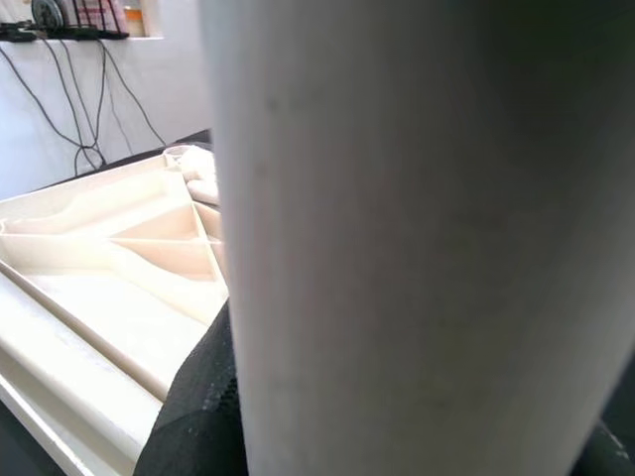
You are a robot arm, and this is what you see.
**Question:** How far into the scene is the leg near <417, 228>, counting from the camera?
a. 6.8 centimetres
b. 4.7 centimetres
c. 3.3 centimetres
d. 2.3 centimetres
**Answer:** b

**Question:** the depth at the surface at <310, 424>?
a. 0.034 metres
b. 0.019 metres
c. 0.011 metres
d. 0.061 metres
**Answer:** d

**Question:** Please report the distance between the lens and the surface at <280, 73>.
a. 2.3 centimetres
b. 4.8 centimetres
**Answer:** b

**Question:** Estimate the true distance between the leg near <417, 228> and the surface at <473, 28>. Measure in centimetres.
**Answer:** 2.1 centimetres

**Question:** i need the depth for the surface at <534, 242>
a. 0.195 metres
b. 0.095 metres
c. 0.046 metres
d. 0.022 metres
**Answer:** c

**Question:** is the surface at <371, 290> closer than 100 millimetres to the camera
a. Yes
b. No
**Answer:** a

